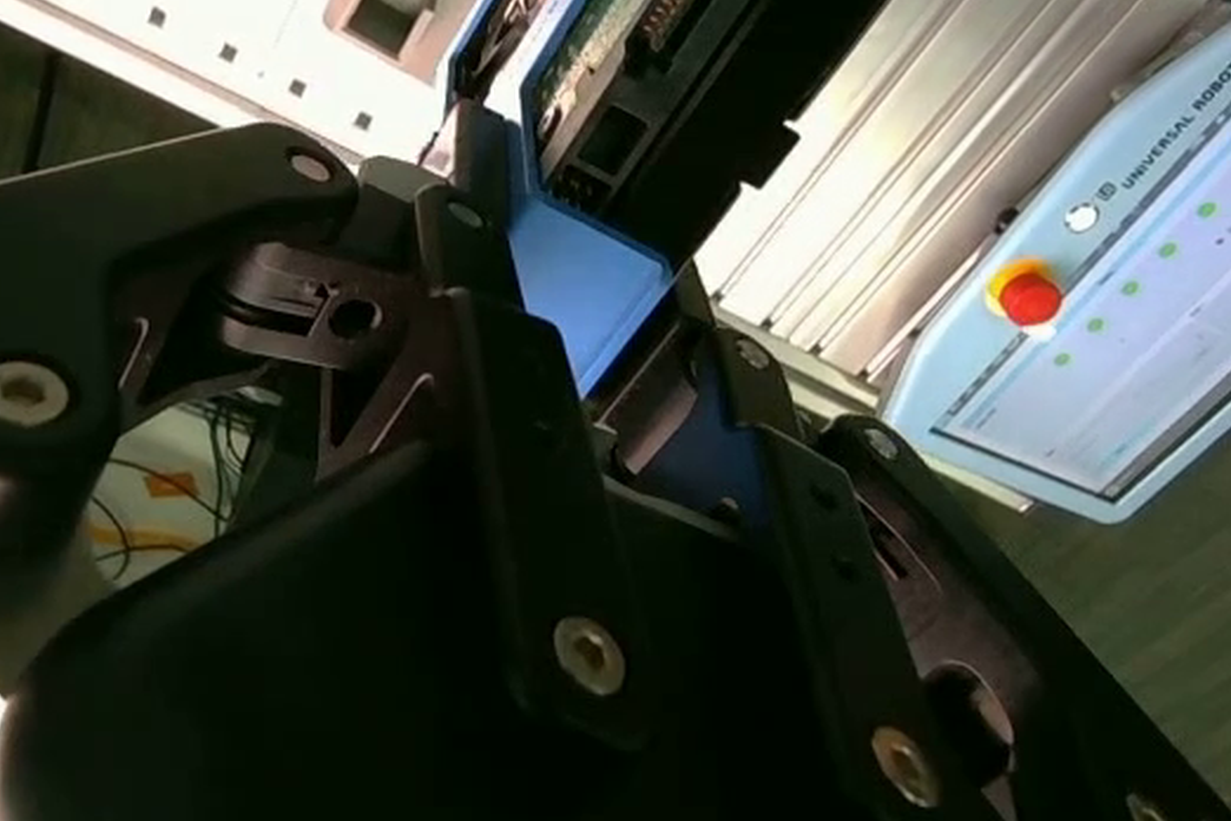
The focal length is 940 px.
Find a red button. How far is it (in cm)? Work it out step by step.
Location: (1034, 300)
Opposite edges: (1011, 280), (1051, 320)
Size in pixels = √((1051 - 1011)² + (320 - 280)²) = 57 px
Real size ≈ 3.1 cm
Depth = focal length · real size / size in pixels = 940 · 3.1 / 57 = 51.1 cm
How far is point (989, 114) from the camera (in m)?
0.511
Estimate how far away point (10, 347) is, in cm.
7.0
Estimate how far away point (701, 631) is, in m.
0.082
